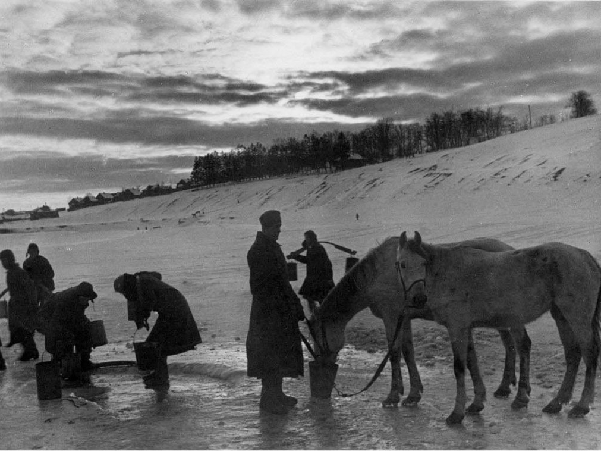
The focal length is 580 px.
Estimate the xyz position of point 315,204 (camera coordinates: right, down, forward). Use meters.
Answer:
(1.52, -2.15, 59.22)

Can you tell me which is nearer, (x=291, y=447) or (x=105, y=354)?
(x=291, y=447)

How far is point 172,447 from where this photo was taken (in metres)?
5.40

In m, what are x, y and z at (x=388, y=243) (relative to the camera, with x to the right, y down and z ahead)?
(1.06, 0.22, 6.98)

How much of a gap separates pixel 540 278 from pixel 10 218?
77.2 m

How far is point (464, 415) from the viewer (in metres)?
5.75

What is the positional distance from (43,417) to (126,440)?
165 centimetres

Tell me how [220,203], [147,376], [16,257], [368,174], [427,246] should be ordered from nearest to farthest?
[427,246], [147,376], [16,257], [368,174], [220,203]

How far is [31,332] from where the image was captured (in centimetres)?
1020

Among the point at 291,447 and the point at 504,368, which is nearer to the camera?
the point at 291,447

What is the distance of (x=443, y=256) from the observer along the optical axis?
245 inches

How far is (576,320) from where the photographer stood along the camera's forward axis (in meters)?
5.69

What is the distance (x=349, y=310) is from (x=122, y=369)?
13.1 ft

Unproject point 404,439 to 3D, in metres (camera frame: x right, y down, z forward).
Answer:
(0.96, 1.97, 5.34)

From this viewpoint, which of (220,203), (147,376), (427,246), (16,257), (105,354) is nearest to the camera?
(427,246)

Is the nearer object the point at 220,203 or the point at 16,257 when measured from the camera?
the point at 16,257

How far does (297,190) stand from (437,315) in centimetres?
6495

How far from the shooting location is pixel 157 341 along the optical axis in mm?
7415

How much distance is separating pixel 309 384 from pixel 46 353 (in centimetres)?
595

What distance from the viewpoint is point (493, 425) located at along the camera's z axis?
559 centimetres

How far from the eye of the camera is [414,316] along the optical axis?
6.89 meters

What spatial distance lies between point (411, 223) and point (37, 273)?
78.9 ft

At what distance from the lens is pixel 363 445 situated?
5254mm
